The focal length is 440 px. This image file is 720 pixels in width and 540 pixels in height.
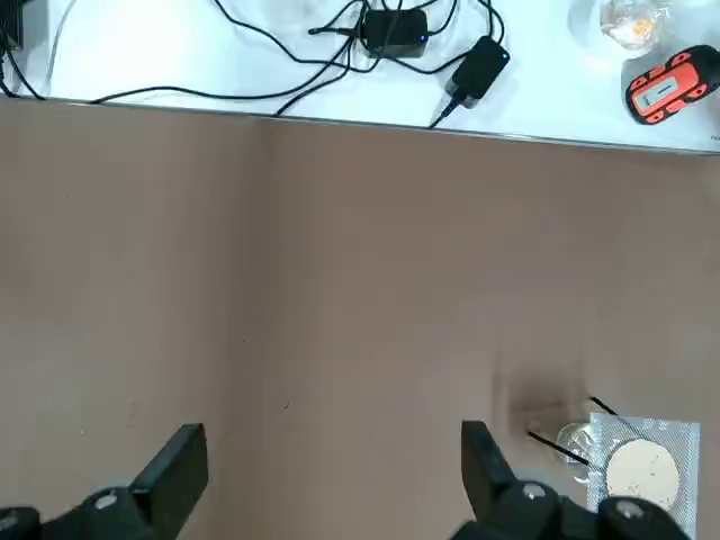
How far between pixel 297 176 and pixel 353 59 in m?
0.19

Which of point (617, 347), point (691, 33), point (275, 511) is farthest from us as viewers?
point (691, 33)

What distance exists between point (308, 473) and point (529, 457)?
29.4cm

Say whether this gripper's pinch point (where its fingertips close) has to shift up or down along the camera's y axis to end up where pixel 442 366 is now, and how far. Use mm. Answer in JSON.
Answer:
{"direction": "down", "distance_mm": 72}

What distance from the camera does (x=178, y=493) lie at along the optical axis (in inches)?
4.60

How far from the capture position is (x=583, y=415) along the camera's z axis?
591 mm

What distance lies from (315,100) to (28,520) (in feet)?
1.92

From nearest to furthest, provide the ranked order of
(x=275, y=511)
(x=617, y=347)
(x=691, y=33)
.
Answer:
(x=275, y=511) < (x=617, y=347) < (x=691, y=33)

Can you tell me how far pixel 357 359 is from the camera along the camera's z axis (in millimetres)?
575

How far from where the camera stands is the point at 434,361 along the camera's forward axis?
582mm

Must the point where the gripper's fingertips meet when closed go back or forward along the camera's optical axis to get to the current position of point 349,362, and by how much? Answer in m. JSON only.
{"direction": "forward", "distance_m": 0.418}

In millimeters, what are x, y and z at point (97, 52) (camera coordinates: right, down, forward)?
(-356, -296, 582)

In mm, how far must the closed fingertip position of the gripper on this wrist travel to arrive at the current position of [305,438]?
442

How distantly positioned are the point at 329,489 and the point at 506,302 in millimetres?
342

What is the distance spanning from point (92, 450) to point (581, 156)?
76.1cm

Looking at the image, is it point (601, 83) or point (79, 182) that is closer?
point (79, 182)

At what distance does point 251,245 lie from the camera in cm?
57.5

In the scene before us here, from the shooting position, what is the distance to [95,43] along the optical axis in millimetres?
582

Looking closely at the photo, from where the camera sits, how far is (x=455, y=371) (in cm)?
58.3

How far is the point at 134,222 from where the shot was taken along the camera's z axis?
565 millimetres

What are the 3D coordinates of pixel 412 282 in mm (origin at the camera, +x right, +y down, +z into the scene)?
(68, 15, 588)

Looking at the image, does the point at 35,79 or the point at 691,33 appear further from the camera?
the point at 691,33

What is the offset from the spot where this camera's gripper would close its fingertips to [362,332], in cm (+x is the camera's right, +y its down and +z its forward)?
(1.0, 2.6, 42.2)

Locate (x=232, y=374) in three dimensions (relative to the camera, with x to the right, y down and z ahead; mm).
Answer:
(-167, 132, 561)

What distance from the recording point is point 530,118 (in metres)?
0.62

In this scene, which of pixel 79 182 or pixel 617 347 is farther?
pixel 617 347

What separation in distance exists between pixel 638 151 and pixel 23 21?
86.5 centimetres
